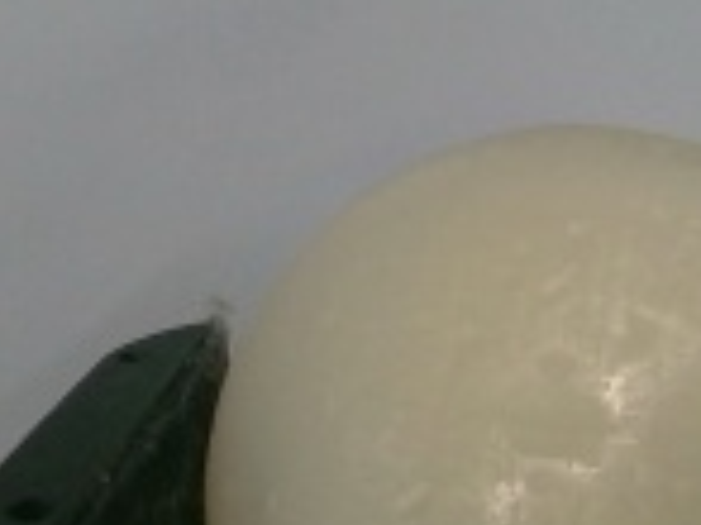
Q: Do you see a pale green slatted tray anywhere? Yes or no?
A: No
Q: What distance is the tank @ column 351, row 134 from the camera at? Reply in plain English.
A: This photo doesn't show any tank.
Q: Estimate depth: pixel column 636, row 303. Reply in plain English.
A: 7.5 cm from the camera.
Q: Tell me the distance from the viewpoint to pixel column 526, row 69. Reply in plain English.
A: 17.9 cm.
